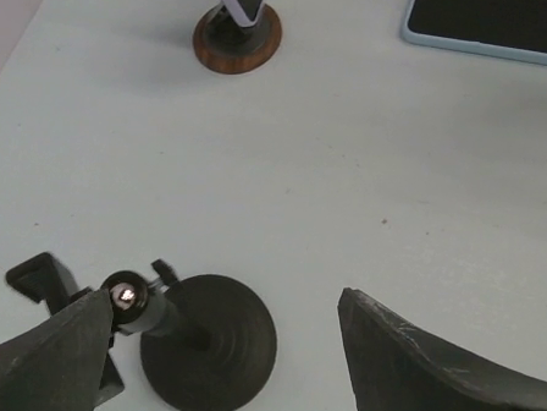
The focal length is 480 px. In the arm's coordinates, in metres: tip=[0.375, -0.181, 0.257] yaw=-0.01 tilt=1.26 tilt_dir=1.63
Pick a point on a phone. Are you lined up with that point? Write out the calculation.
Phone: pixel (528, 25)
Going straight down, the gripper lands at: (293, 369)
Gap right in the picture ≈ 0.225 m
Gap up in the picture ≈ 0.292 m
Picture right, in the arm's axes = (cos(yaw), sin(yaw)) = (cos(-0.01), sin(-0.01)) = (1.000, -0.010)
Picture up, in the arm's axes = (-sin(yaw), cos(yaw)) = (0.010, 1.000)
Move = gap right × picture right + gap up × picture up = 0.225 × (1.000, -0.010) + 0.292 × (0.010, 1.000) = (0.228, 0.290) m
Target = tip + move = (0.375, -0.181) + (0.228, 0.290) = (0.603, 0.109) m
Length of the move = √(0.228² + 0.290²) = 0.369 m
Lined up (within 0.02 m)? 0.369 ≥ 0.02, so no
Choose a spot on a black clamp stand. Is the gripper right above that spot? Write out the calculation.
Black clamp stand: pixel (208, 349)
Going straight down, the gripper lands at: (293, 369)
Gap right in the picture ≈ -0.064 m
Gap up in the picture ≈ 0.015 m
Picture right, in the arm's axes = (cos(yaw), sin(yaw)) = (cos(-0.01), sin(-0.01)) = (1.000, -0.010)
Picture up, in the arm's axes = (-sin(yaw), cos(yaw)) = (0.010, 1.000)
Move = gap right × picture right + gap up × picture up = -0.064 × (1.000, -0.010) + 0.015 × (0.010, 1.000) = (-0.064, 0.016) m
Target = tip + move = (0.375, -0.181) + (-0.064, 0.016) = (0.311, -0.165) m
Length of the move = √((-0.064)² + 0.016²) = 0.066 m
Lined up (within 0.02 m)? 0.066 ≥ 0.02, so no
